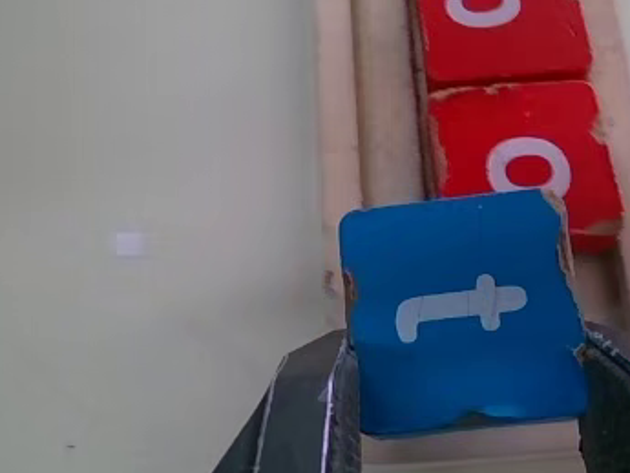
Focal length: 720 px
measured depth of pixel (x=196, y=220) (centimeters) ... 13.4
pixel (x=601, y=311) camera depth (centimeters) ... 11.4
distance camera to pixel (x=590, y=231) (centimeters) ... 11.1
